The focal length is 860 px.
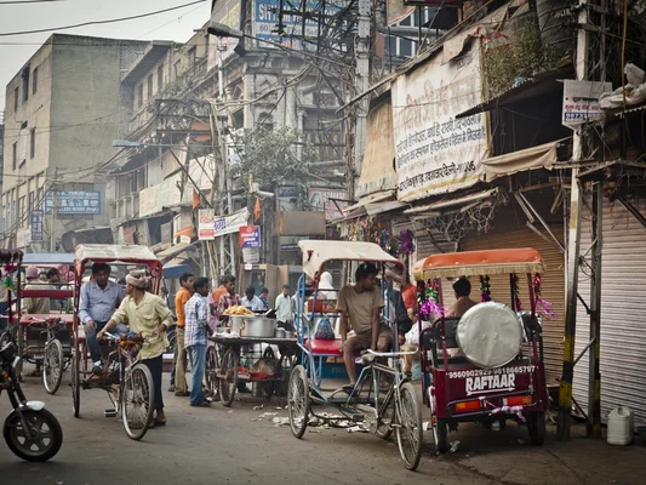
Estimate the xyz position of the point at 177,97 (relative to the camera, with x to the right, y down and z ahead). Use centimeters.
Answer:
(-627, -625, 3729)

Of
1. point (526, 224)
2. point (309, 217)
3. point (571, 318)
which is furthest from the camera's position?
point (309, 217)

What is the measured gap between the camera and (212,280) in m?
29.7

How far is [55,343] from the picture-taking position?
13.7 meters

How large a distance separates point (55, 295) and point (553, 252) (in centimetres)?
958

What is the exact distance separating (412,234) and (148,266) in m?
6.11

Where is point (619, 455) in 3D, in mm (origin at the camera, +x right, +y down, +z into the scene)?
(2961, 2121, 8615)

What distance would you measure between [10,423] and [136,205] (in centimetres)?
3681

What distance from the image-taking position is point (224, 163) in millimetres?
25893

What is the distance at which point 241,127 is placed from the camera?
105ft

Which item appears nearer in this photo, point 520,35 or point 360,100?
point 520,35

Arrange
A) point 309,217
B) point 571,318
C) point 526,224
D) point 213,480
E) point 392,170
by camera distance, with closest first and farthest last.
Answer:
1. point 213,480
2. point 571,318
3. point 526,224
4. point 392,170
5. point 309,217

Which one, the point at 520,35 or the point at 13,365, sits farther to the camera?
the point at 520,35

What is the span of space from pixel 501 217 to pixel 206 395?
5.49 m

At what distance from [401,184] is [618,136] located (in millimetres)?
6277

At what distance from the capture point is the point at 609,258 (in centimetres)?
1079

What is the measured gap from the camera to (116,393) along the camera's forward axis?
1097 centimetres

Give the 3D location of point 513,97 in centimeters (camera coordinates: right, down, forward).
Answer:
(271, -206, 1231)

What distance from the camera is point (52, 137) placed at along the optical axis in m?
54.5

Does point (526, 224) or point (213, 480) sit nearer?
point (213, 480)

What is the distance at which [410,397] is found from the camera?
26.9 ft

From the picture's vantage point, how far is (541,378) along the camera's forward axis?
9.07 meters

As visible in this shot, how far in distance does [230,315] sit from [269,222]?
15932 mm
